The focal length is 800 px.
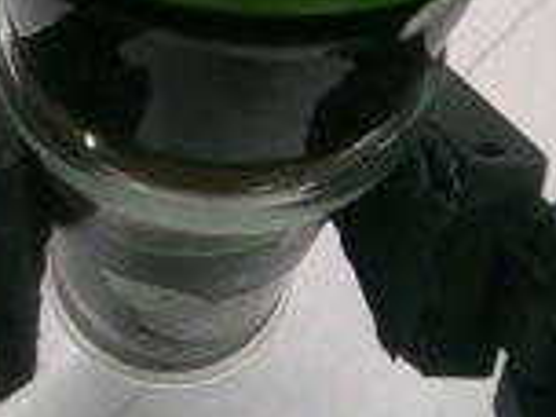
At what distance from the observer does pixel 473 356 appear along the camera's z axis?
94mm

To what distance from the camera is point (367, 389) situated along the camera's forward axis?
0.188m

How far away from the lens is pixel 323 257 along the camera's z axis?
20.0 cm

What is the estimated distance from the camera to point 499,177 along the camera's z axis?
0.084 m

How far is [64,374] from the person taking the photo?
0.172 m

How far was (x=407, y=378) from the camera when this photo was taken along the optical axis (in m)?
0.191

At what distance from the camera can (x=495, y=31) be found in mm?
244
